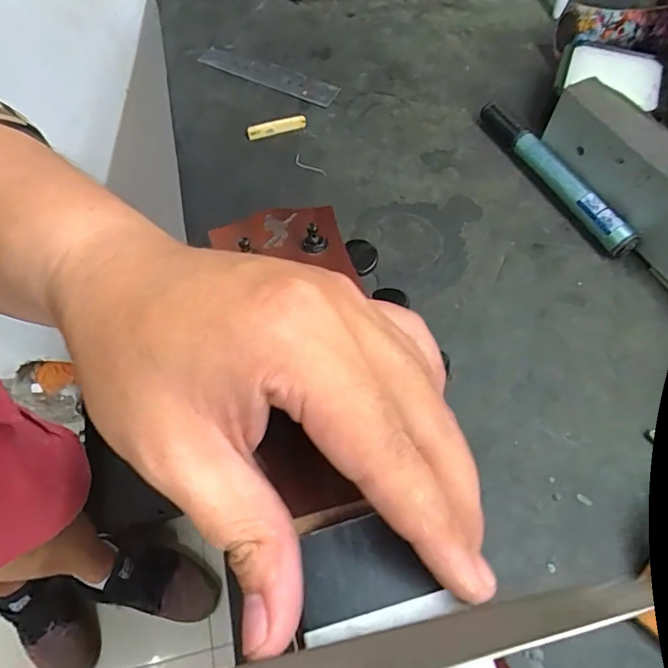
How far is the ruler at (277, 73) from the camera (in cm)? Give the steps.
Opposite edges: (204, 51), (334, 98)
Actual span ≈ 11.0 cm
Span in the image = sqrt((334 - 204)^2 + (98 - 51)^2) = 138 px
Focal length ≈ 490 px
Depth = focal length * actual span / span in the image = 490 * 11.0 / 138 = 39.1 cm
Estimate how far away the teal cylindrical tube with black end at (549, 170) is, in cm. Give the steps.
Opposite edges: (483, 106), (630, 251)
Actual span ≈ 13.7 cm
Span in the image = sqrt((630 - 483)^2 + (251 - 106)^2) = 206 px
Depth = focal length * actual span / span in the image = 490 * 13.7 / 206 = 32.6 cm
